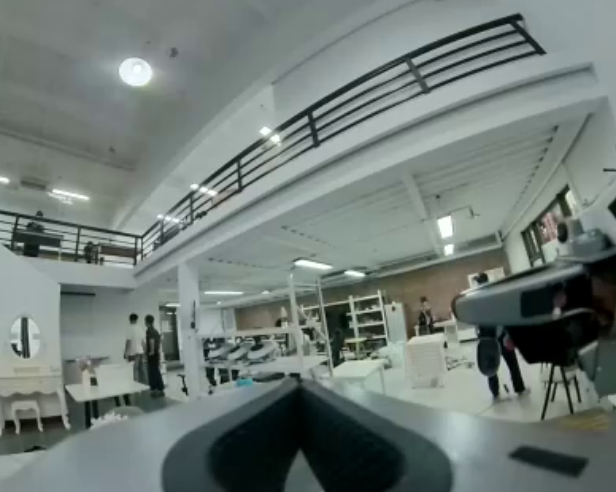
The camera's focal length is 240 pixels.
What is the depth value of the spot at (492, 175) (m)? 2.79 m, roughly.
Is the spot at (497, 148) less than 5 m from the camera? yes
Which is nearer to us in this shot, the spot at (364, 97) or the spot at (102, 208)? The spot at (364, 97) is in front.
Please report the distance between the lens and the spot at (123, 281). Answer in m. Depth: 4.49 m.
